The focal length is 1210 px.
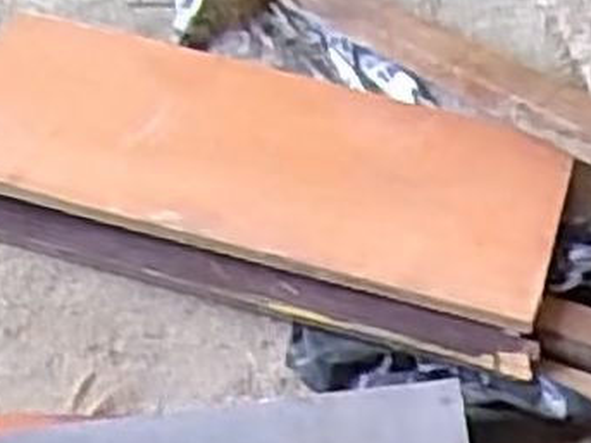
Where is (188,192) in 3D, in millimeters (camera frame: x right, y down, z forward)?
(-64, -17, 736)

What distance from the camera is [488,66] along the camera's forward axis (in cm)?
79.5

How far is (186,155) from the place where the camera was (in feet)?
2.49

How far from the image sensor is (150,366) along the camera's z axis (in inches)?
28.21

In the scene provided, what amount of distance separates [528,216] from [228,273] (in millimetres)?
187

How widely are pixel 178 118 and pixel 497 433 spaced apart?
0.29 meters

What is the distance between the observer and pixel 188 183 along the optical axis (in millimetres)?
741

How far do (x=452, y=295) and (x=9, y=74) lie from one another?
1.076 ft

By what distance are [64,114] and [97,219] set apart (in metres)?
0.09

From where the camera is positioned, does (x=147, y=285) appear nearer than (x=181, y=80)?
Yes

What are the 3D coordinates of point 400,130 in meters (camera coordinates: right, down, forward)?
(0.069, -0.060, 0.795)

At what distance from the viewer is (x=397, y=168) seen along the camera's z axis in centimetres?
76.5

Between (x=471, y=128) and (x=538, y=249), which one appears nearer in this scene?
(x=538, y=249)

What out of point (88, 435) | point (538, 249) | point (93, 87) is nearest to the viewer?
point (88, 435)

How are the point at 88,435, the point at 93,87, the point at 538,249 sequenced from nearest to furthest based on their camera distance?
the point at 88,435 < the point at 538,249 < the point at 93,87

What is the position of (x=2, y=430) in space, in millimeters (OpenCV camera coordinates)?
(-157, 112, 651)

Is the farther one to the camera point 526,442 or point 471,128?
point 471,128

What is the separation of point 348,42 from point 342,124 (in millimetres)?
83

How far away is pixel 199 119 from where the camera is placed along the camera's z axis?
2.563 feet

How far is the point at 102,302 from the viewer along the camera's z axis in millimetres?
739

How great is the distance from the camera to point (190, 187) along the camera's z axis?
73.9 centimetres

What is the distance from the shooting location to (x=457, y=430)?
2.112 feet

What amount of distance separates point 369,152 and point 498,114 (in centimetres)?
9.2
